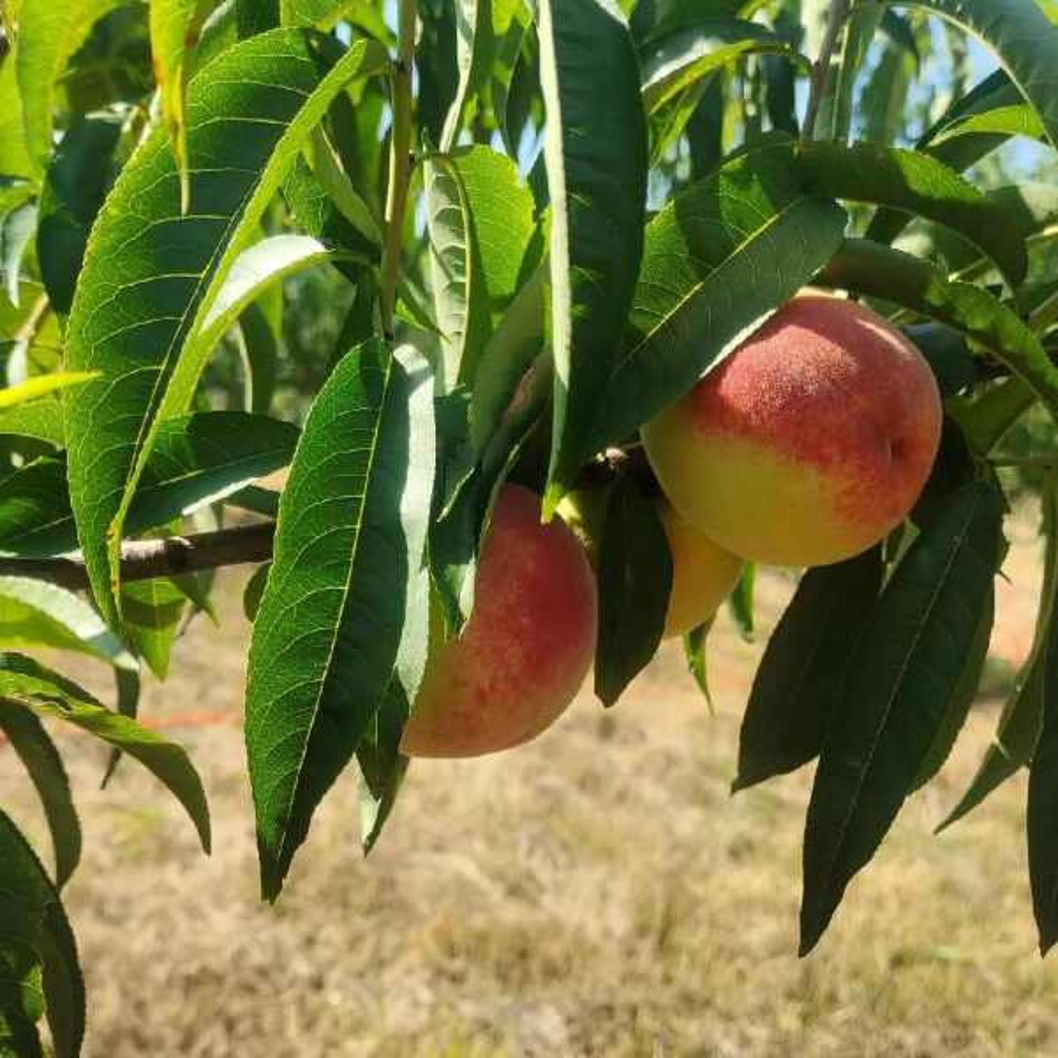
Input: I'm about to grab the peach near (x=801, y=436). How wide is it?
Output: roughly 3 in
